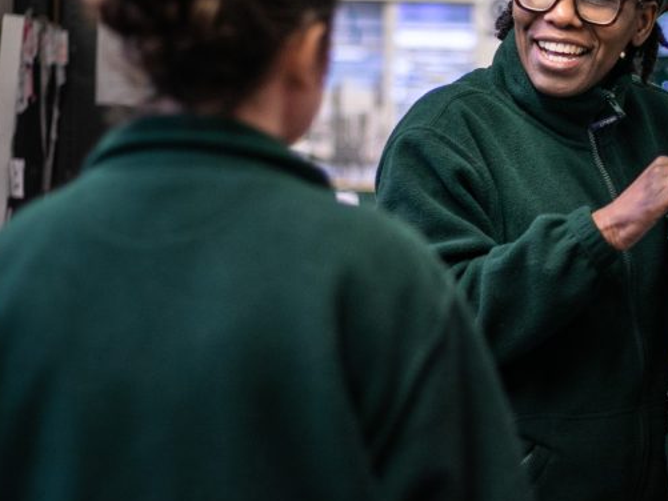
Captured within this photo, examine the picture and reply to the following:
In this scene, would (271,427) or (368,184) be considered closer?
(271,427)

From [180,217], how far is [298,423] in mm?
210

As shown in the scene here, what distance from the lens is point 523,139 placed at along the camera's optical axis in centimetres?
263

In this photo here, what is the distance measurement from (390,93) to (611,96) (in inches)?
300

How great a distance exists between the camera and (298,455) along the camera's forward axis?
1.35 metres

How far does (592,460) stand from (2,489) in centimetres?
131

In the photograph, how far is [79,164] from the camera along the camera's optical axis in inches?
219

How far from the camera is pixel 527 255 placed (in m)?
2.36

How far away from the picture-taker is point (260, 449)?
134 cm

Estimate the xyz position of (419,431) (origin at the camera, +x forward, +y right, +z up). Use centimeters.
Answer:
(137, 8, -16)

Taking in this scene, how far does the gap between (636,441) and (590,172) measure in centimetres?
47

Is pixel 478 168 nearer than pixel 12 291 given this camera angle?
No

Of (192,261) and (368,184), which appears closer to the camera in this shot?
(192,261)

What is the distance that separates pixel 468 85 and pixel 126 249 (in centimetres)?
139

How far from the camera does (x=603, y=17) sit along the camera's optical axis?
261cm

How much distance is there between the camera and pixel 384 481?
54.5 inches

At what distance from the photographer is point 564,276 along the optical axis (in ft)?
7.70

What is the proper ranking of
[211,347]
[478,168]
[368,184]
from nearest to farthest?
1. [211,347]
2. [478,168]
3. [368,184]

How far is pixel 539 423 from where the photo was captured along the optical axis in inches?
98.2

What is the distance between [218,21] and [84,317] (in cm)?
29

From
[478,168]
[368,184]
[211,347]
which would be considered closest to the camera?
[211,347]

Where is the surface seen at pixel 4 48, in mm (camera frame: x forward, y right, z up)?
(5025, -1039, 638)

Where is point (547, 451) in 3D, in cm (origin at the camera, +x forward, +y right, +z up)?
(248, 34, -32)
